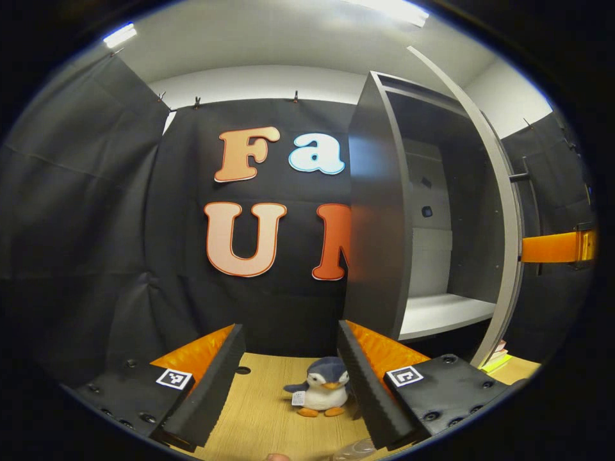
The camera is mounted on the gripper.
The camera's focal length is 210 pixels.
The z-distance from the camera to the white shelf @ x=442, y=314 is 347 mm.
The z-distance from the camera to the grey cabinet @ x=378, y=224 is 404 mm.
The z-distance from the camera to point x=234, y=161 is 786 mm.
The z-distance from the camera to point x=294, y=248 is 732 mm.
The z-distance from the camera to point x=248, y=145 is 807 mm.
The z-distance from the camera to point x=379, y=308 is 345 mm.
